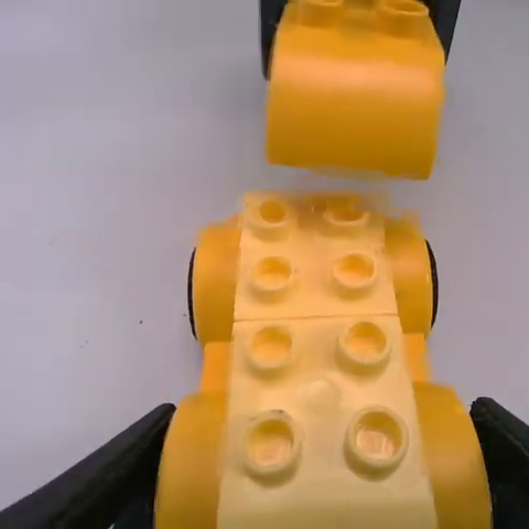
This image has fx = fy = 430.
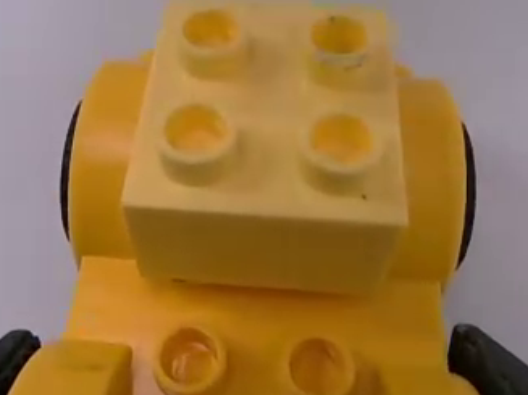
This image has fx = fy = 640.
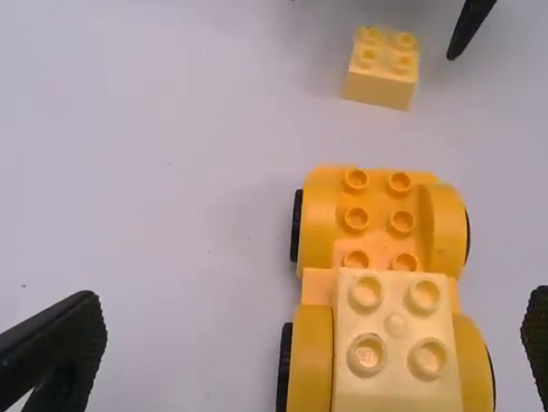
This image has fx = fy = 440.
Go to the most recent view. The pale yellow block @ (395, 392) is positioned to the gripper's right.
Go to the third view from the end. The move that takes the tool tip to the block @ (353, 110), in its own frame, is 5 mm to the right, 64 mm up and 16 mm forward.
